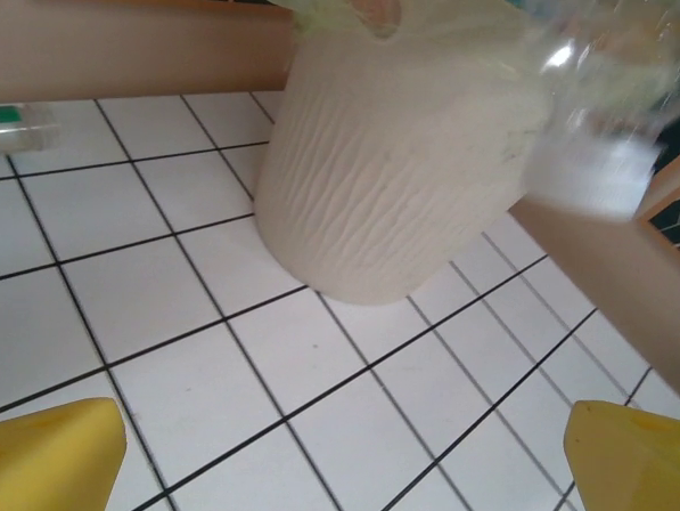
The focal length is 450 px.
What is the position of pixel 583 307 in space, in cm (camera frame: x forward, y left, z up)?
(63.0, -34.3, -7.3)

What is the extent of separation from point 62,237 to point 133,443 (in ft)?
0.608

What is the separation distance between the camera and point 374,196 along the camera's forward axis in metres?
0.347

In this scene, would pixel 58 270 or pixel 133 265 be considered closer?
pixel 58 270

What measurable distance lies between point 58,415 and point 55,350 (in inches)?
11.41

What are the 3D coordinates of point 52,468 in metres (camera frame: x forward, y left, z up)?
(0.073, 0.047, -0.035)

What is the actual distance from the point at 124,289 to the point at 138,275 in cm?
1.8

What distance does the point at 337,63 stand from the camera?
30.6cm

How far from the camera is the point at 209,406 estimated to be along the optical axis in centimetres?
34.3

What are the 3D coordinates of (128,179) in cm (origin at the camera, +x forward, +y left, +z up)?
(44.3, 20.9, 7.5)

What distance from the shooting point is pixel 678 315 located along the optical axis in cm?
63.0

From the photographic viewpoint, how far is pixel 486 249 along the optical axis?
61.9 cm

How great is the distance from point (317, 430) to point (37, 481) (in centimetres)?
31.7

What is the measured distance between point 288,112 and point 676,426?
1.152 feet

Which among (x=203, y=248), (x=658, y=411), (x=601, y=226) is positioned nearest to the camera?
(x=203, y=248)

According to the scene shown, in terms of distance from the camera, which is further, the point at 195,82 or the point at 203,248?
the point at 195,82

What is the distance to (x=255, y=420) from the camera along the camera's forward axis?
0.352 metres

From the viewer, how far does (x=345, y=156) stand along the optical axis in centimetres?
33.8

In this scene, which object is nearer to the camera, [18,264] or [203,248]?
[18,264]

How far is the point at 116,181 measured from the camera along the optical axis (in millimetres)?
435

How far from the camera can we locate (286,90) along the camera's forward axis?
0.387 metres

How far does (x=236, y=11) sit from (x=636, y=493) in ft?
1.917

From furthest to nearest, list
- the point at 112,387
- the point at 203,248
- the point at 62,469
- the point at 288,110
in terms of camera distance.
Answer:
the point at 203,248 > the point at 288,110 > the point at 112,387 > the point at 62,469
